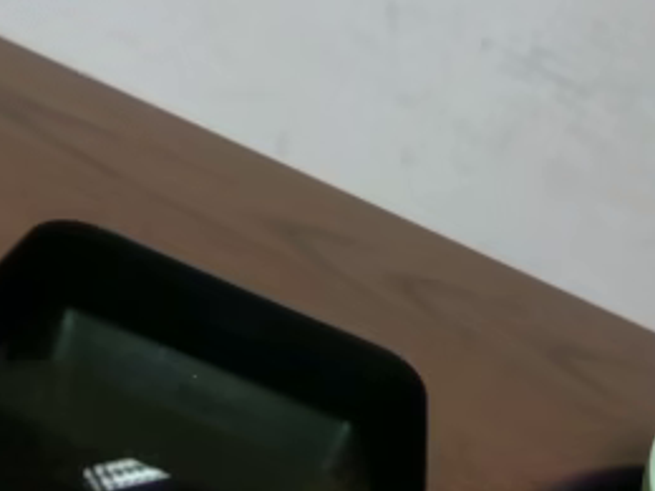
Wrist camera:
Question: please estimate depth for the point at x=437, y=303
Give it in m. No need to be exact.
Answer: Roughly 0.53 metres from the viewpoint.

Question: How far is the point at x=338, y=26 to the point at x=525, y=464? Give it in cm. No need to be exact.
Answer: Best guess: 31 centimetres.

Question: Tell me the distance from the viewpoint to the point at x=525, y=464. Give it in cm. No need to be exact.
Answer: It's roughly 42 centimetres from the lens.

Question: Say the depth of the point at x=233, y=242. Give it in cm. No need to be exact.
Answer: It's about 49 centimetres away.

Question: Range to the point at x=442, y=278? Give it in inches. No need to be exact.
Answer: Roughly 22 inches.

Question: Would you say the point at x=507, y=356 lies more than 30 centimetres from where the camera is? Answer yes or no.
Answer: yes

